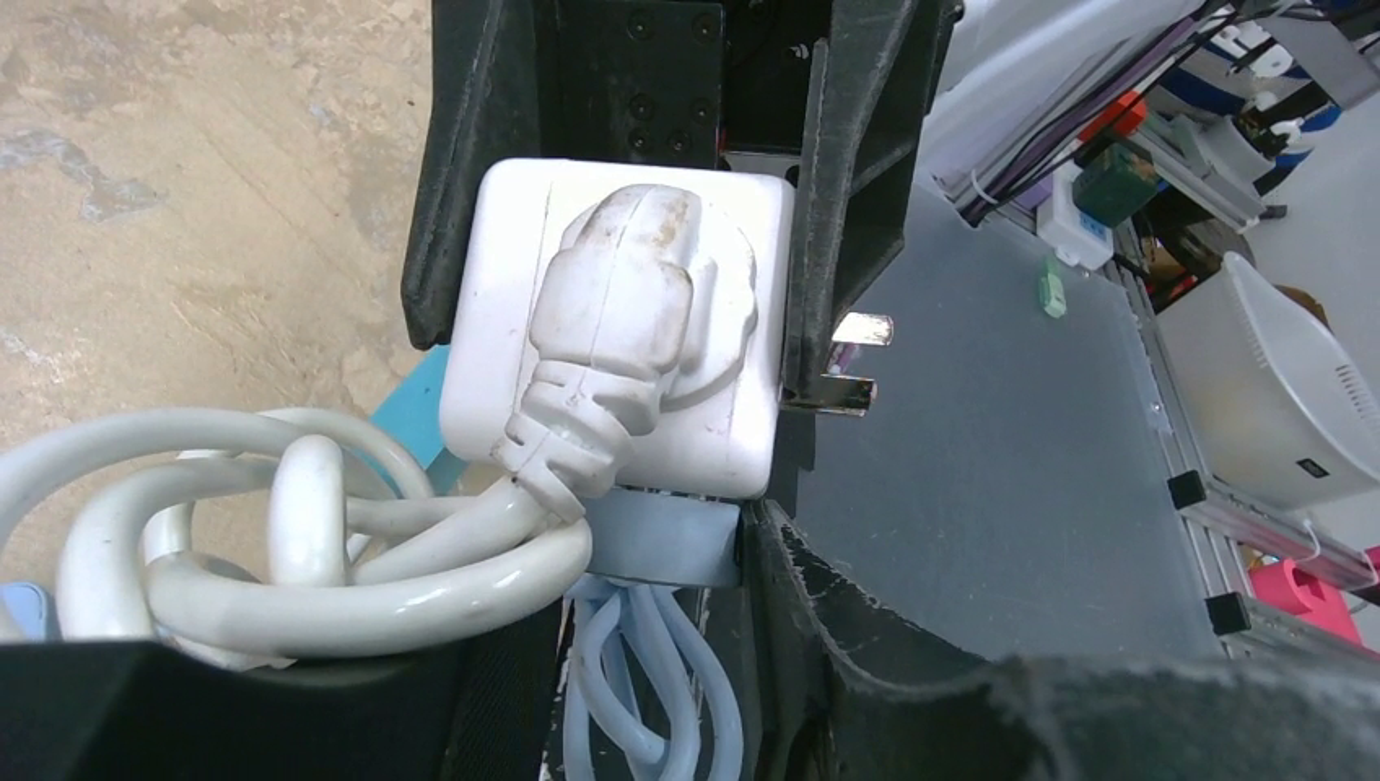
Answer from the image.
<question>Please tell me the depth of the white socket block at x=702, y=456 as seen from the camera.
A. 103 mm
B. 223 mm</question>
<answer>A. 103 mm</answer>
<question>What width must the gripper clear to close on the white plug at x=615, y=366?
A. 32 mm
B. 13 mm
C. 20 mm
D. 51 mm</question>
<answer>D. 51 mm</answer>
